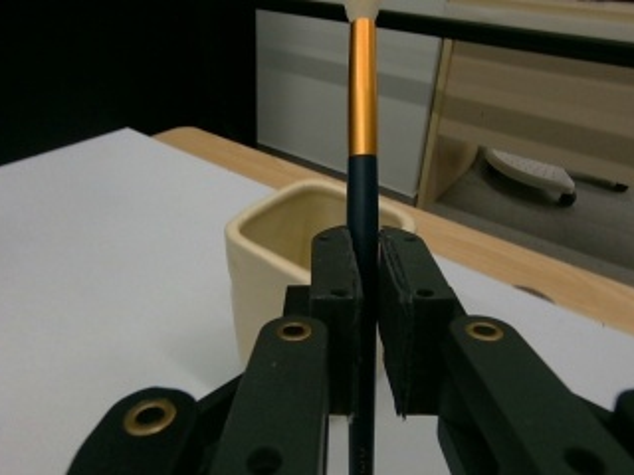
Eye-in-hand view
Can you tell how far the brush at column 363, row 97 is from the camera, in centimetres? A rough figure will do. 9 cm
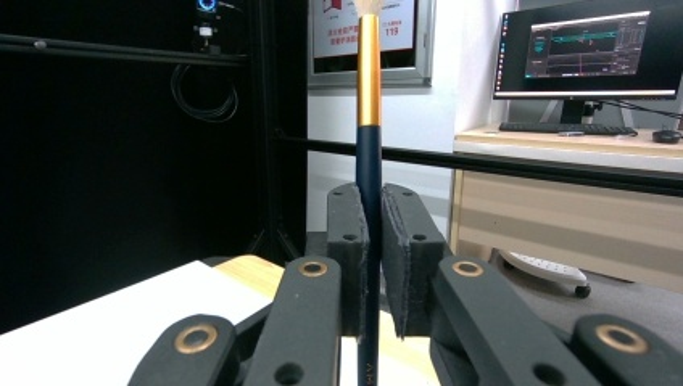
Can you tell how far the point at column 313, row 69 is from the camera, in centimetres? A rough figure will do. 163 cm
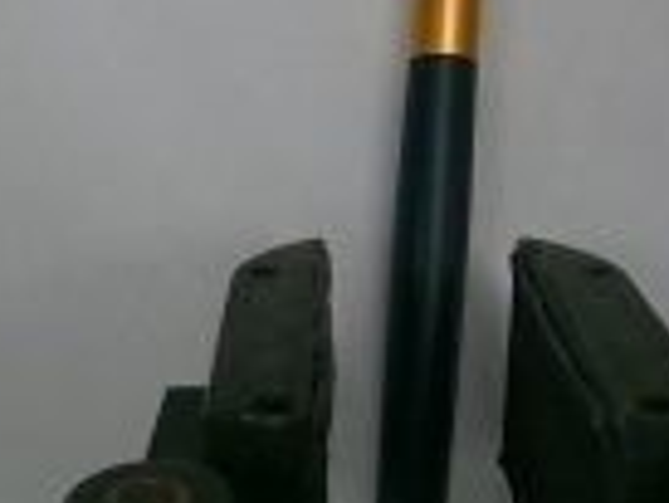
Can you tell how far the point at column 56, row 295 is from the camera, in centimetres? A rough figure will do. 12 cm
